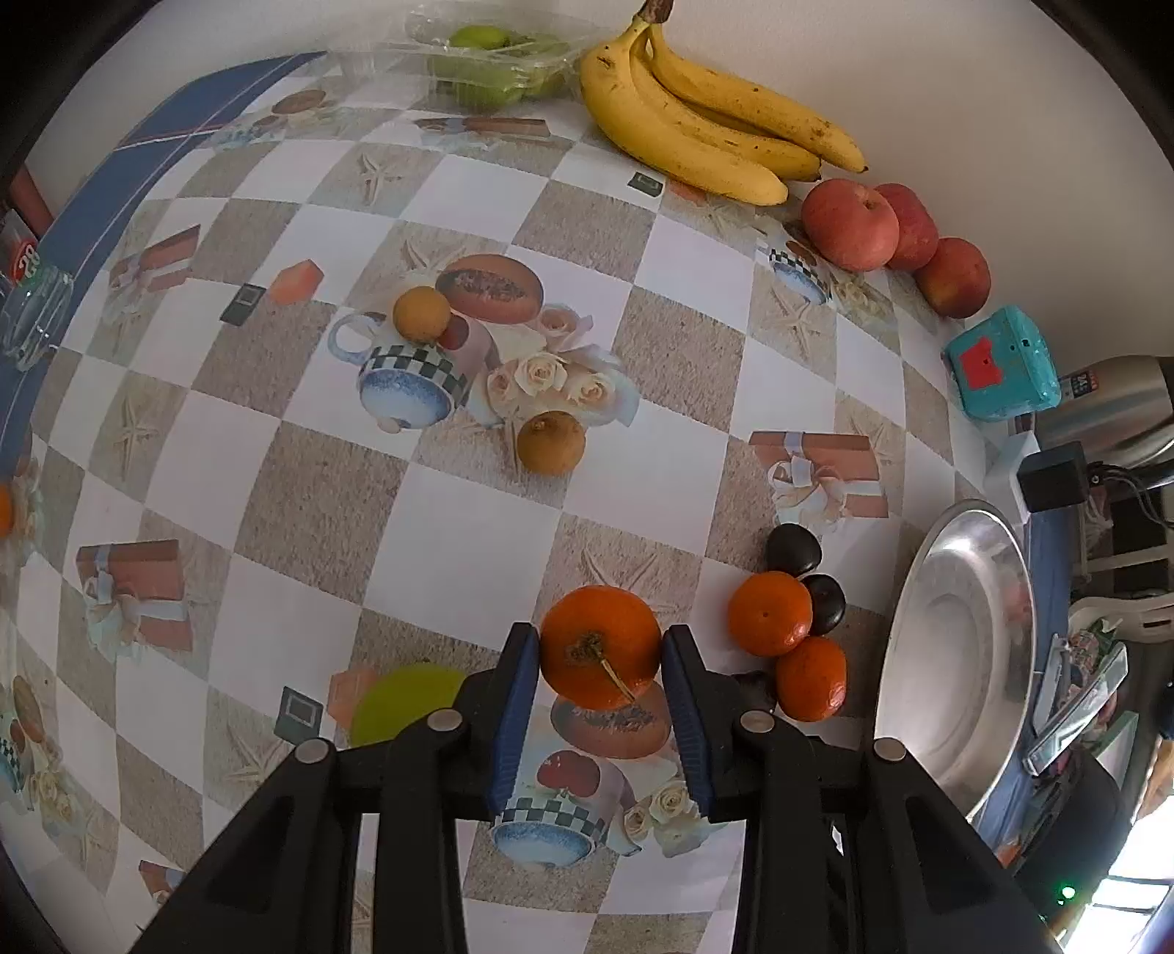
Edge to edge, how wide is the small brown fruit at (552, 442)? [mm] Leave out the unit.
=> 26
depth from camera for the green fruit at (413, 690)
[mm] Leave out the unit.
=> 133
